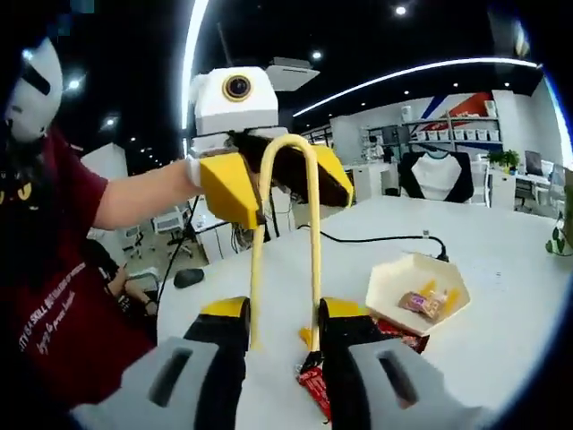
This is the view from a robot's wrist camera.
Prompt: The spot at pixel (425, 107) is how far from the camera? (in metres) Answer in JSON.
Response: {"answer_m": 3.19}

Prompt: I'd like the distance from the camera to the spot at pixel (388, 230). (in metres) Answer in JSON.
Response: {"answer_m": 0.56}

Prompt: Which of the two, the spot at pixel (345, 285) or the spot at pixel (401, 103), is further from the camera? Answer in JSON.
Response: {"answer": "spot at pixel (401, 103)"}

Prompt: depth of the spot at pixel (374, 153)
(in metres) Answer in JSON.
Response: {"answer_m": 3.94}

